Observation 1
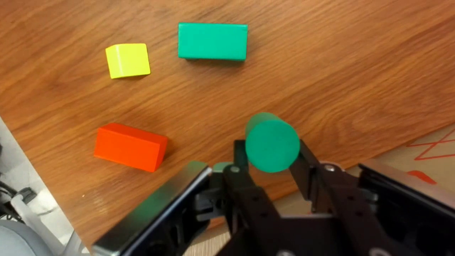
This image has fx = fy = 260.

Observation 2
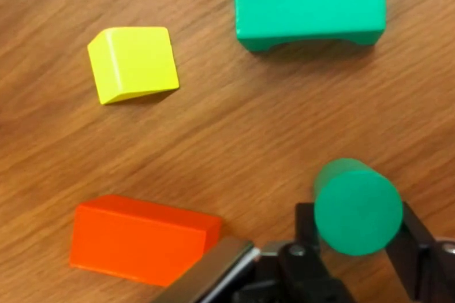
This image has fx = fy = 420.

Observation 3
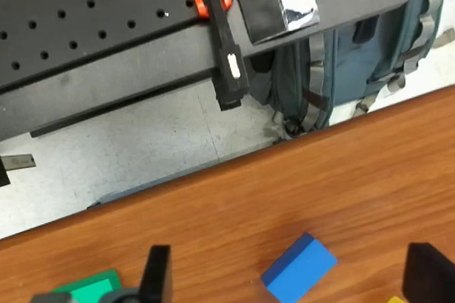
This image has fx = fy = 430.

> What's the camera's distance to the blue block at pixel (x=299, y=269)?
About 36.4 centimeters
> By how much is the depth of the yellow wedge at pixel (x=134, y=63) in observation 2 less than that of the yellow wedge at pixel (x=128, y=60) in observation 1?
5.4 centimeters
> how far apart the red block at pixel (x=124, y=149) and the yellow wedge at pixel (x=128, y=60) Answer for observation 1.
About 8.3 centimeters
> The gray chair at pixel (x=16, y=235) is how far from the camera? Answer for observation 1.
About 71.0 centimeters
